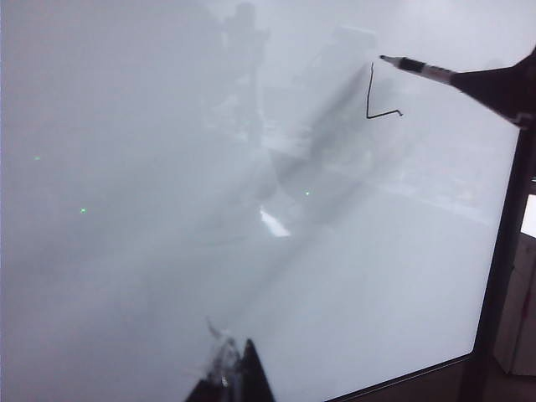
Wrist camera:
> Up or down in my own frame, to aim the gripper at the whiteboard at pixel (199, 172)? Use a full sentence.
For pointing at the whiteboard at pixel (199, 172), the required vertical shift in the tool frame is down.
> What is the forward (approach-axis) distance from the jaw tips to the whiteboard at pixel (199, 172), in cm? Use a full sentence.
The forward offset of the whiteboard at pixel (199, 172) from the gripper's fingertips along the approach axis is 31 cm.
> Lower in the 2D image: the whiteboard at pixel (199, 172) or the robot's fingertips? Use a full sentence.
In the 2D image, the robot's fingertips appear lower than the whiteboard at pixel (199, 172).
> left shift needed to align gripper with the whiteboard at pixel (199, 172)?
yes
